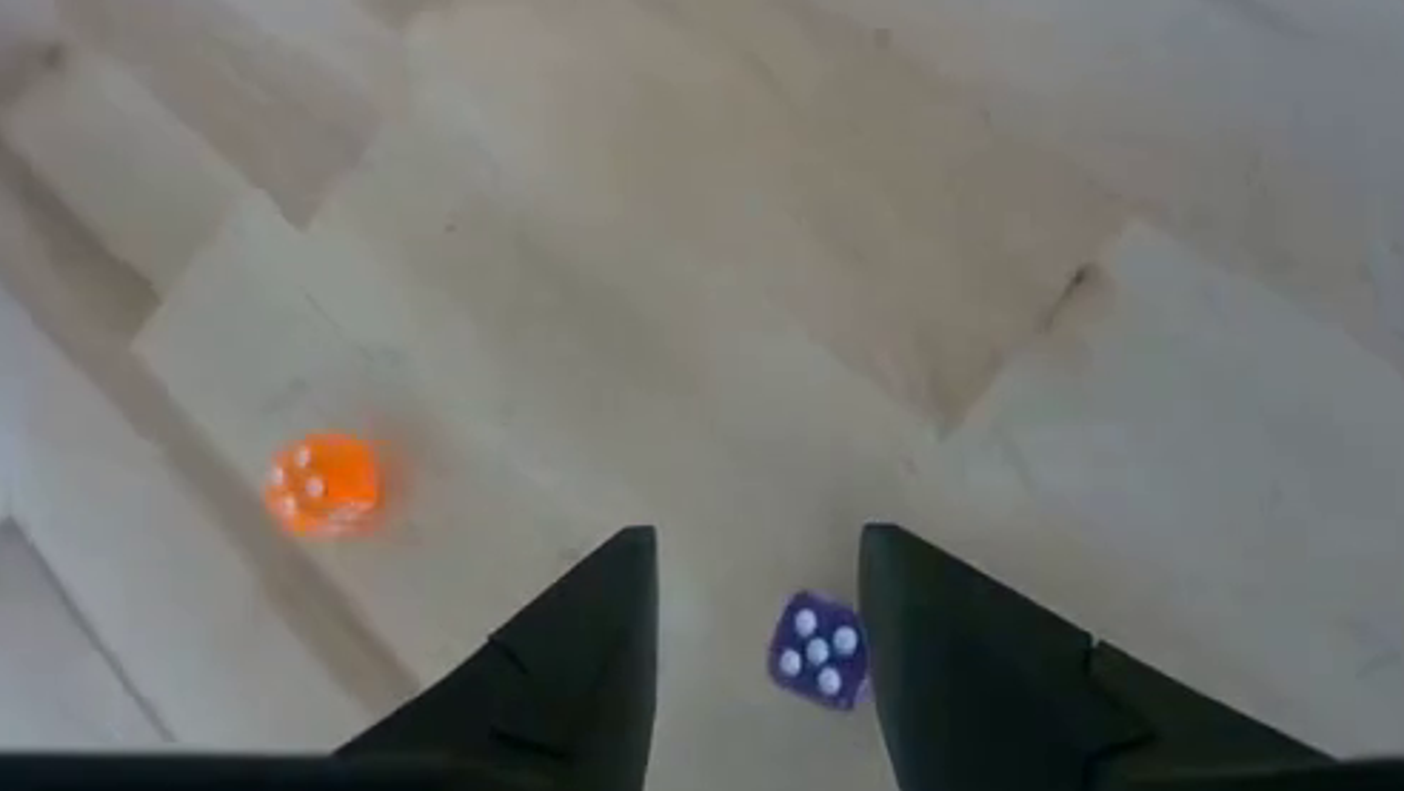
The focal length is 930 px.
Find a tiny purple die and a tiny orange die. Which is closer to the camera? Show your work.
Tiny purple die: pixel (820, 646), depth ≈ 13.7 cm
Tiny orange die: pixel (323, 486), depth ≈ 15.9 cm
Comparison: 13.7 < 15.9
Answer: tiny purple die
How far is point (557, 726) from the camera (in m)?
0.06
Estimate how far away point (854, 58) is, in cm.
15.7
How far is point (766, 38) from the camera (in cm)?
16.3
